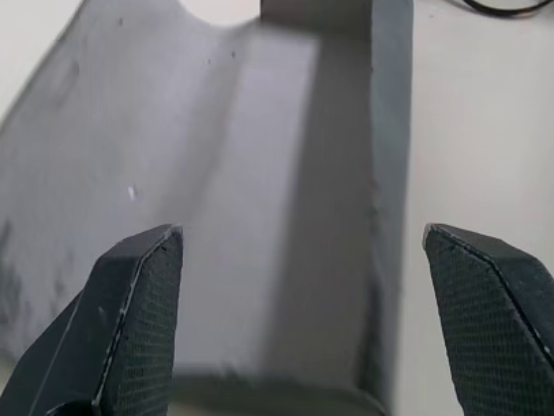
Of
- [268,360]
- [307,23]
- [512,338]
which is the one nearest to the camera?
[512,338]

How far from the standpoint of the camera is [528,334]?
0.221ft

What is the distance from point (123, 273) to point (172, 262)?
23mm

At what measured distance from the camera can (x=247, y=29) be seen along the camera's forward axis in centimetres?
21.6

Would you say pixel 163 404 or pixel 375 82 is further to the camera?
pixel 375 82

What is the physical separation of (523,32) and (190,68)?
13.1cm

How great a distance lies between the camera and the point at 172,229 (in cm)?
10.0

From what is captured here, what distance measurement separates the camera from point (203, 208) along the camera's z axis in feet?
0.56

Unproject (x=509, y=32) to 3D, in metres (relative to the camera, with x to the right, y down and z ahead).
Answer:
(0.091, -0.069, 0.212)

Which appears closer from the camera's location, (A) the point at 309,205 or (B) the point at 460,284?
(B) the point at 460,284

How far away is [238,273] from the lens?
0.16 metres

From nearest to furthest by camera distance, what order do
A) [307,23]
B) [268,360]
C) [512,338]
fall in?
[512,338]
[268,360]
[307,23]

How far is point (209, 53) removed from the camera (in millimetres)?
209

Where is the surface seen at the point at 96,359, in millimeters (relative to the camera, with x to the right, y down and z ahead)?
(-21, 18, 63)

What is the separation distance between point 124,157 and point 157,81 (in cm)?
3.8

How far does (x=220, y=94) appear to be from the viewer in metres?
0.20

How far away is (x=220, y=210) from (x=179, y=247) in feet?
0.22

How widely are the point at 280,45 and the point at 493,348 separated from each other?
162 mm

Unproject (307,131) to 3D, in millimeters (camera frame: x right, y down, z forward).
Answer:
(11, -27, 187)

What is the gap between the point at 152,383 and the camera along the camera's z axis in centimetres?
7.6

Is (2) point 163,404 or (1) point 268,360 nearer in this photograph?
(2) point 163,404

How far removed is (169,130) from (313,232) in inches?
2.50

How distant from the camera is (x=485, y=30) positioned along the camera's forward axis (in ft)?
0.70
